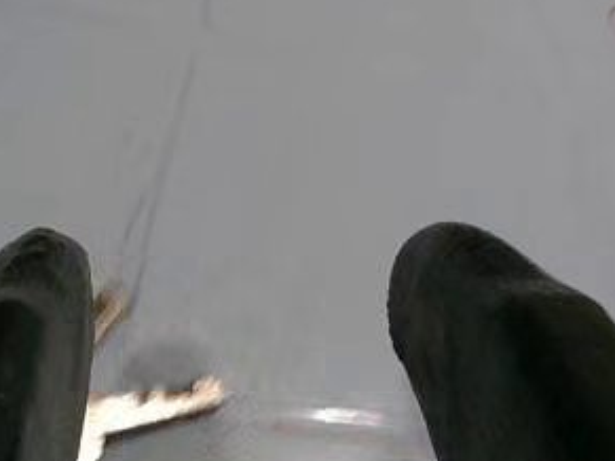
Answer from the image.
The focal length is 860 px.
Pixel (x=575, y=201) is it farther from camera than pixel (x=261, y=369)? Write 1 for yes and 0 for no.
1
What is the depth value of pixel (x=85, y=83)? A rough figure will do.
184 mm.
I'd like to know which is nearer the camera: pixel (x=176, y=121) or pixel (x=575, y=434).
Pixel (x=575, y=434).
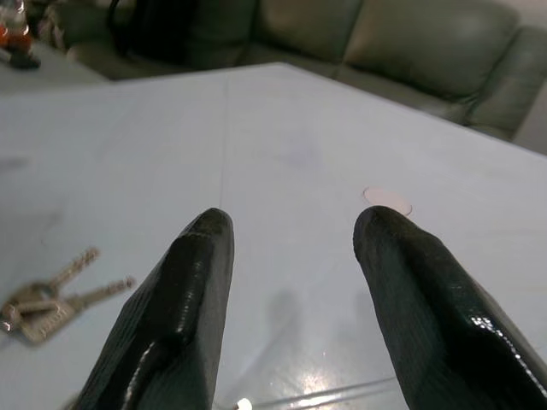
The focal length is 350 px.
Pixel (x=299, y=367) is it farther from camera than pixel (x=232, y=109)? Write 1 for yes and 0 for no.
0
What is the depth value of pixel (x=191, y=202)? A rough figure will do.
270 mm.
I'd like to know which is nearer the camera: pixel (x=302, y=359) or pixel (x=403, y=201).
Pixel (x=302, y=359).
